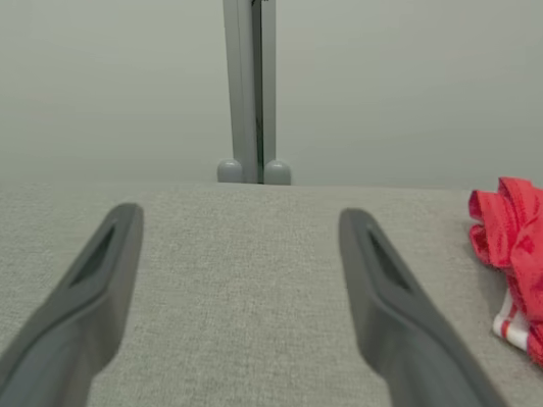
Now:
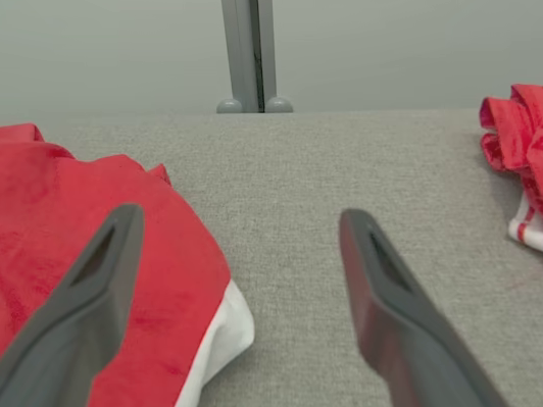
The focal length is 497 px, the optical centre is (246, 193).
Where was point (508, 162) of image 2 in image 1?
[494, 258]
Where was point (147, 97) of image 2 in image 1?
[151, 153]
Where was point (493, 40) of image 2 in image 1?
[484, 118]
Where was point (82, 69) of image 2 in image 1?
[90, 124]
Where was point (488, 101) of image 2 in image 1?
[476, 193]
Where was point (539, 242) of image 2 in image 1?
[521, 340]
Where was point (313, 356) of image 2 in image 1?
out of view
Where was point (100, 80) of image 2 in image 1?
[107, 134]
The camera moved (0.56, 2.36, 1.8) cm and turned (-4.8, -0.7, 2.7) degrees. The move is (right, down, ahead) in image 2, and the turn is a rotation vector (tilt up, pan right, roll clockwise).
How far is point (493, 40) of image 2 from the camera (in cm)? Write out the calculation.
Same point in image 1: (484, 118)
Lens distortion: small
Corrected for the turn = (484, 118) rotated by (4.8, 0.7, -2.7) degrees = (491, 63)
Shift in y = 63 − 40 = 23 px
Pixels from centre = 63 − 193 = -130 px
Depth = (focal length × move down − pixels from centre × move ahead) ÷ shift = (497 × 2.36 − (-130) × 1.8) ÷ 23 = (1172.92 − (-234)) ÷ 23 = 1406.92 ÷ 23 = 61.2 cm
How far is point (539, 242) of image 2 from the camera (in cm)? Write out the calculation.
Same point in image 1: (521, 340)
Lens distortion: small
Corrected for the turn = (521, 340) rotated by (4.8, 0.7, -2.7) degrees = (529, 284)
Shift in y = 284 − 242 = 42 px
Pixels from centre = 284 − 193 = 91 px
Depth = (focal length × move down − pixels from centre × move ahead) ÷ shift = (497 × 2.36 − 91 × 1.8) ÷ 42 = (1172.92 − 163.8) ÷ 42 = 1009.12 ÷ 42 = 24.0 cm
